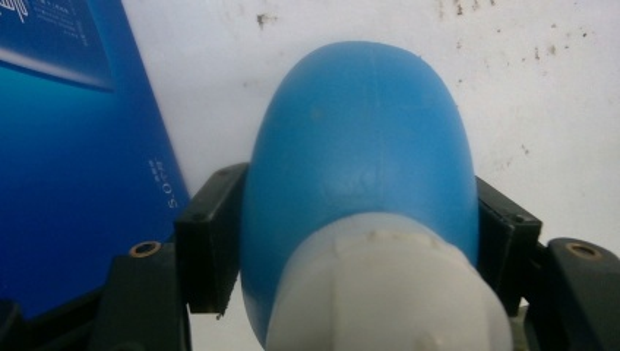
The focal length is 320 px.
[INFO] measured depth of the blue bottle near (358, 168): 7 cm
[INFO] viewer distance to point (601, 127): 22 cm
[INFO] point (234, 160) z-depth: 22 cm
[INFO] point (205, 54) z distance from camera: 21 cm
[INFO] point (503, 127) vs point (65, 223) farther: point (503, 127)
